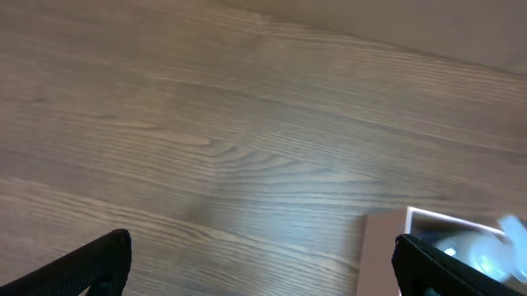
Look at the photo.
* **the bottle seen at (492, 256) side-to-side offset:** 210 mm to the right
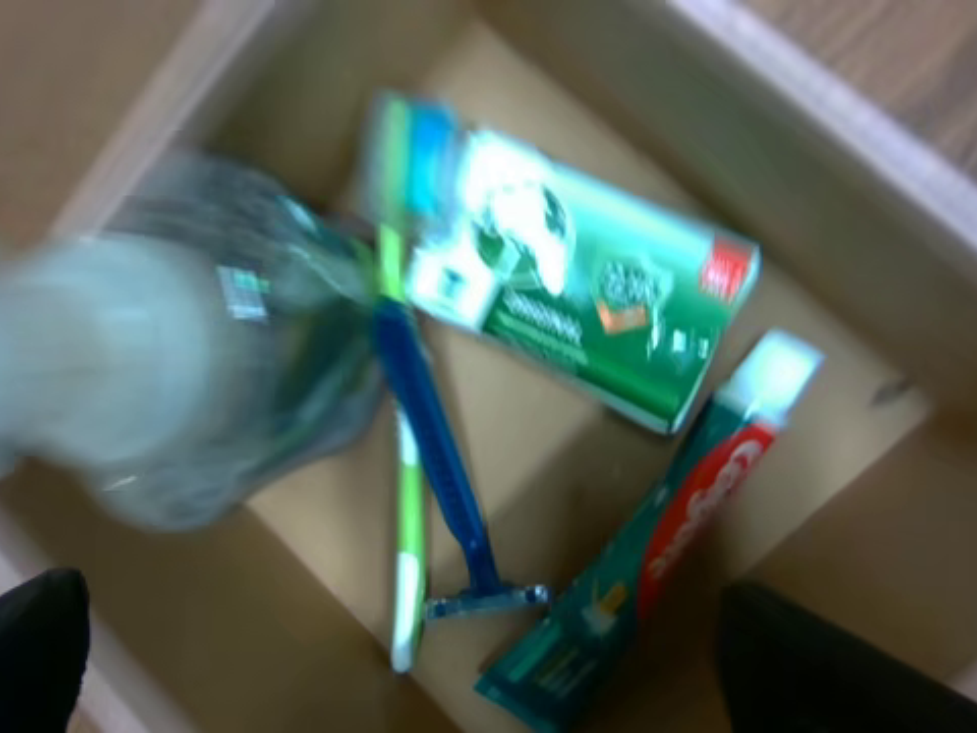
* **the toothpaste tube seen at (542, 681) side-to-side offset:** 46 mm to the right
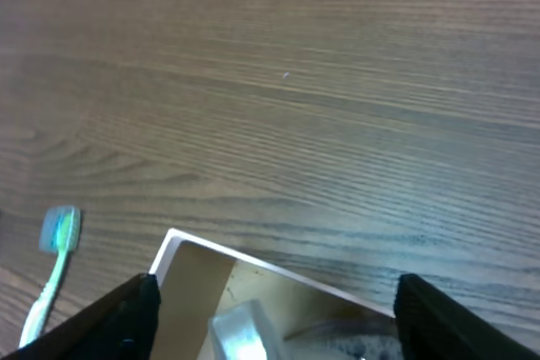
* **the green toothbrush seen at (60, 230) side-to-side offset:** 173 mm to the left
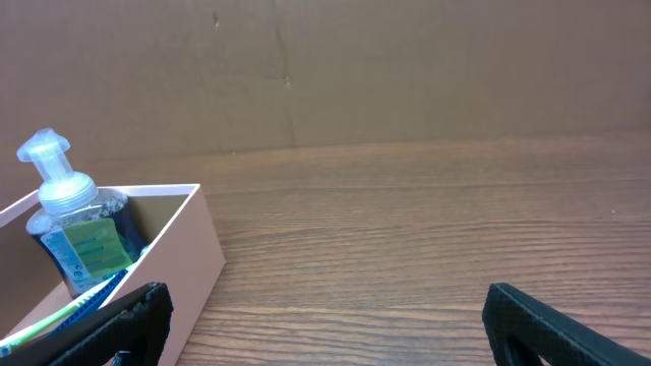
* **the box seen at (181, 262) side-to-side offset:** 123 mm to the left
